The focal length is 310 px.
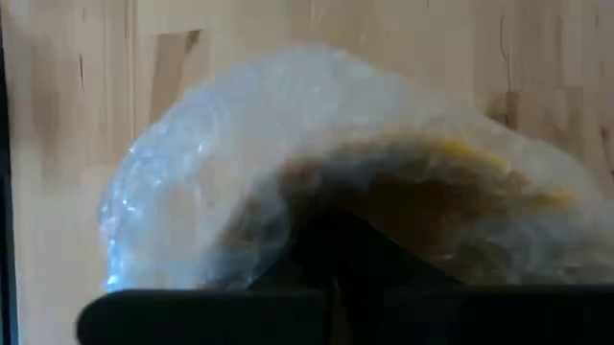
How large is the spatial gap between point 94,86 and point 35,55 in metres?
0.04

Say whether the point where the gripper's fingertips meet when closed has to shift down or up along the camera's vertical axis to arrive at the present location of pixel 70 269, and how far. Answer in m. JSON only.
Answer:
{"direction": "down", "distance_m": 0.039}

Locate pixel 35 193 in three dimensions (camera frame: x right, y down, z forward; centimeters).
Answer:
(-16.2, 1.1, 18.5)

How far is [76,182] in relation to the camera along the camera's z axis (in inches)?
7.05

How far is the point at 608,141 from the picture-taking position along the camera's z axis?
0.13m

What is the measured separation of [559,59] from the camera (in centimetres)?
12.9

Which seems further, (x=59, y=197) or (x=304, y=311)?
(x=59, y=197)

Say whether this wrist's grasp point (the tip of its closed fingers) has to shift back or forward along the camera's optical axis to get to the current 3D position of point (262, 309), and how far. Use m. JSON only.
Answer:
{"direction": "back", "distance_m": 0.076}

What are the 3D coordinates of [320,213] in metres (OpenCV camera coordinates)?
(0.005, 0.012, 0.096)

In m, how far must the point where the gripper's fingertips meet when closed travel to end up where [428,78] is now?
0.08

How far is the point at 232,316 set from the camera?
0.112ft

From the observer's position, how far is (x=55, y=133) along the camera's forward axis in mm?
180

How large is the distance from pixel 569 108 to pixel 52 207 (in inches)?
10.68

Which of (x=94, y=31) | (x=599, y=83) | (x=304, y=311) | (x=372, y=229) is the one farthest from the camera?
(x=94, y=31)

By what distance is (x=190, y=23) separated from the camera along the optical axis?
0.525ft

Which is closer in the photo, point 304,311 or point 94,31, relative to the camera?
point 304,311

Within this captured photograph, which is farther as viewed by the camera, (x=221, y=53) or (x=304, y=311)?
(x=221, y=53)

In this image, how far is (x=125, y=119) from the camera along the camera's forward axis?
0.17m

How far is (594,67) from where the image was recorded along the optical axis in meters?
0.13

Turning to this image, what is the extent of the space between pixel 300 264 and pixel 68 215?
181mm

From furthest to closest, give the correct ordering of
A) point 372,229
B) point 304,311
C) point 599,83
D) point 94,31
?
point 94,31 > point 599,83 > point 372,229 > point 304,311

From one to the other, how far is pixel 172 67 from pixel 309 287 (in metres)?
0.15

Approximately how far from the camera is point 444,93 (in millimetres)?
138

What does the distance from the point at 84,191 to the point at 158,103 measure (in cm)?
6.9

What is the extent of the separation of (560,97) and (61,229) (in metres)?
0.27

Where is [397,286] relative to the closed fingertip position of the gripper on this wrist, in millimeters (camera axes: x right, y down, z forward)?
(7, 2, -52)

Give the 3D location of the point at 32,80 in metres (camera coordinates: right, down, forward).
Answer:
(-0.161, -0.055, 0.181)
